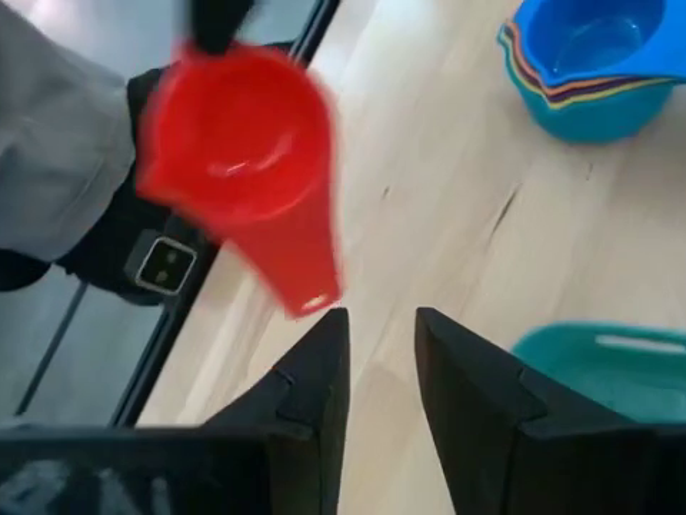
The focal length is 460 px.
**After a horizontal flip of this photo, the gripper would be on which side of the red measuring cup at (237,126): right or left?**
left

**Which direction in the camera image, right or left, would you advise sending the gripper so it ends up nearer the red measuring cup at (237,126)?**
left

